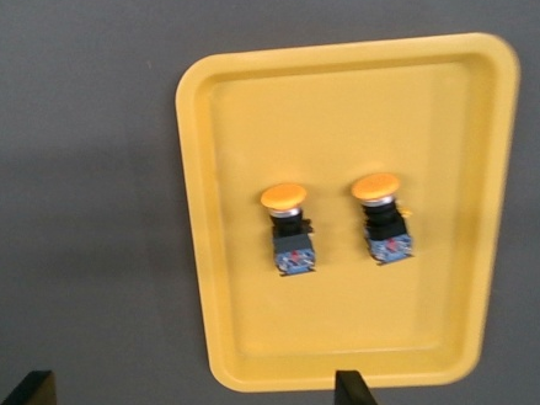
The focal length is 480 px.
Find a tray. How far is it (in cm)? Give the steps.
Location: (319, 118)
Endpoints: (192, 230), (501, 204)
Span in the image = √((501 − 192)² + (230 − 204)²) = 310 px
Physical span ≈ 26.7 cm
Depth = focal length × physical span / span in the image = 480 × 26.7 / 310 = 41.3 cm
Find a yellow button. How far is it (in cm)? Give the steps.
Location: (285, 196)
Endpoints: (261, 197), (304, 197)
Span in the image = 304 − 261 = 43 px
Physical span ≈ 3.8 cm
Depth = focal length × physical span / span in the image = 480 × 3.8 / 43 = 42.4 cm
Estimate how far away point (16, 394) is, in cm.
13.2
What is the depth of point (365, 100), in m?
0.404
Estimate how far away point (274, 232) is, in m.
0.435
